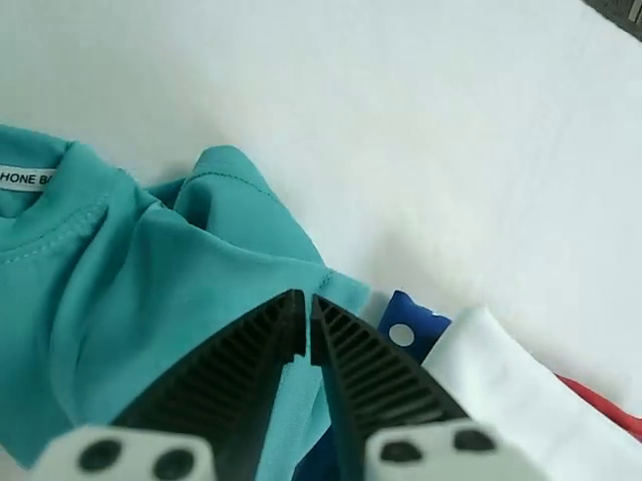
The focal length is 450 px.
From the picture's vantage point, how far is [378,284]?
0.714 ft

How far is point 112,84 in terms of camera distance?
196 millimetres

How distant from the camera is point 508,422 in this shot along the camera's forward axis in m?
0.167

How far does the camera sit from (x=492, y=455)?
7.2cm

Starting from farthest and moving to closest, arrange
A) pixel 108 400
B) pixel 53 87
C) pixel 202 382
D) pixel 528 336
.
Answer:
pixel 528 336 > pixel 53 87 > pixel 108 400 > pixel 202 382

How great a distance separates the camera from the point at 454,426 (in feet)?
0.258

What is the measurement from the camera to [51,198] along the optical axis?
17.4 centimetres

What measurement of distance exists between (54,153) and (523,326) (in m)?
0.231

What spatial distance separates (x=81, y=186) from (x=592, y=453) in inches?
8.72

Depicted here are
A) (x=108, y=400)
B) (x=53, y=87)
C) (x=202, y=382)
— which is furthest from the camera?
(x=53, y=87)

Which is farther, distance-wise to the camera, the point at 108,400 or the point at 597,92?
the point at 597,92

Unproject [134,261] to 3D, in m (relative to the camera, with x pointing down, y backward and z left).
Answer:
(0.008, -0.172, 0.074)

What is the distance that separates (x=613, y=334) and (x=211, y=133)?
23.0 cm

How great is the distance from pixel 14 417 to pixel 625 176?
0.990ft

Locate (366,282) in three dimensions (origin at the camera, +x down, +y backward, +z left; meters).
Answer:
(0.020, -0.216, -0.017)

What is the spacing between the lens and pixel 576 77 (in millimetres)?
241

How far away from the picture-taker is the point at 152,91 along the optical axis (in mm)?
199

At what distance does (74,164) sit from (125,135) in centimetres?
2.7

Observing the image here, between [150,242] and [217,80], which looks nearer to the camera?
[150,242]

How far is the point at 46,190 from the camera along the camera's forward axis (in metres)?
0.176

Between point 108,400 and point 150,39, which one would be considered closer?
point 108,400

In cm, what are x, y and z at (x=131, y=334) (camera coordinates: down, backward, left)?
(3.3, -16.1, 7.1)

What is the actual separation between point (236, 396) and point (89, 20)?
0.184 meters
